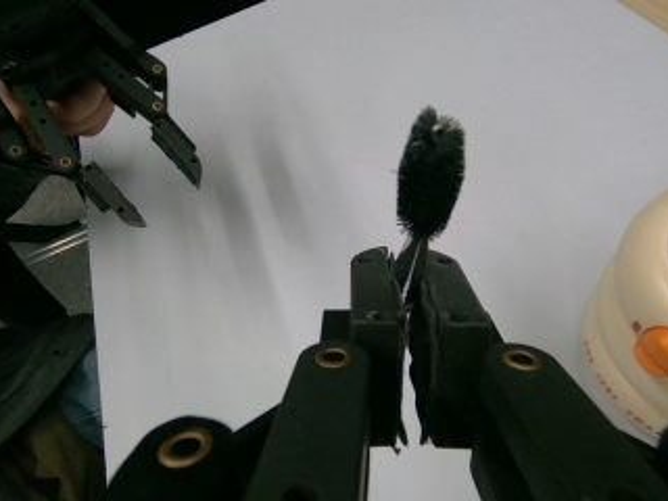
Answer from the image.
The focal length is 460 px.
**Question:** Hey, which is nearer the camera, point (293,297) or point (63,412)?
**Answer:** point (293,297)

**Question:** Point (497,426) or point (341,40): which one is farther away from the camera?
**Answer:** I'd go with point (341,40).

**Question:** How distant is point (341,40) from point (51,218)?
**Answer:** Around 131.5 cm, point to point.

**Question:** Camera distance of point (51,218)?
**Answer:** Close to 142.6 cm.

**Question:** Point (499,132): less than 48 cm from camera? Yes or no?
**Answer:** yes

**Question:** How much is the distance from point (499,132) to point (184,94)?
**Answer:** I get 31.1 cm.

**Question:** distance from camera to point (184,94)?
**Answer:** The camera is 46.5 cm from point (184,94).

